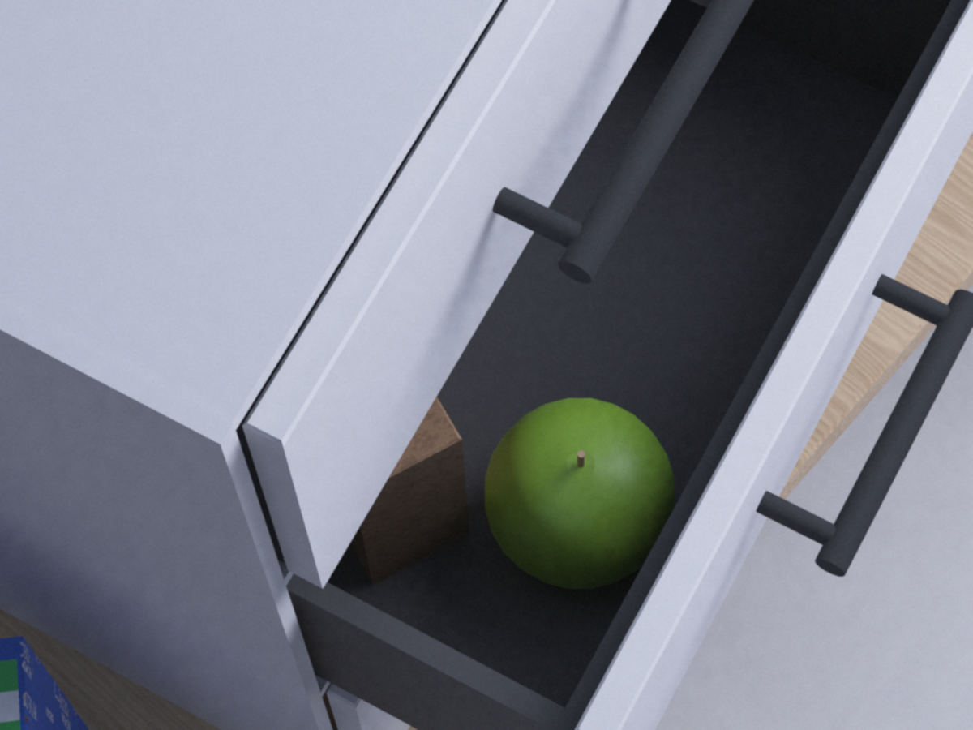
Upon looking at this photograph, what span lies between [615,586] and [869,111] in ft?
0.69

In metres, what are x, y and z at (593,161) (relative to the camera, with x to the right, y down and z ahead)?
(0.041, -0.077, 0.945)

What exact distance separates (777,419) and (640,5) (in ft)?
0.44

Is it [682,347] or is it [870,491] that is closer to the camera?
[870,491]

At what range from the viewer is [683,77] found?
729mm

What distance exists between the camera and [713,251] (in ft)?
3.05

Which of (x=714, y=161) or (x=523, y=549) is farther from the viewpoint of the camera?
(x=714, y=161)

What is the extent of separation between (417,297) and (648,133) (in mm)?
89

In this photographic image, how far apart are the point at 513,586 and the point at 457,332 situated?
0.521 ft

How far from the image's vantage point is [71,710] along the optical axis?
3.035ft

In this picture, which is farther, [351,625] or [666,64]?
[666,64]

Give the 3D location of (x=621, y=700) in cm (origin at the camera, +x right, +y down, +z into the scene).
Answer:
(4.0, 9.9, 74.1)

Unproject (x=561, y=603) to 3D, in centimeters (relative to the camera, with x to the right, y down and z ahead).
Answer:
(2.6, 8.4, 88.2)

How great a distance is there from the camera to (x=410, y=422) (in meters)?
0.75

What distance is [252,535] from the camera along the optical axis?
68.9 centimetres

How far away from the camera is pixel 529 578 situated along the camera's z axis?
2.904 ft

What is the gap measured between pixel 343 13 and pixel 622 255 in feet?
0.94

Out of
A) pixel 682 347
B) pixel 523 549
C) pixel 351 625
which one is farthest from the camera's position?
pixel 682 347

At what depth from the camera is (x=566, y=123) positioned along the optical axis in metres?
0.76

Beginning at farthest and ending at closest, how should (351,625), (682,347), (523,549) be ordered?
1. (682,347)
2. (523,549)
3. (351,625)

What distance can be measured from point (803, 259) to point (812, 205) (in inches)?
0.89

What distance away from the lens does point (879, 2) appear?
0.90 m

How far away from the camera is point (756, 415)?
774mm
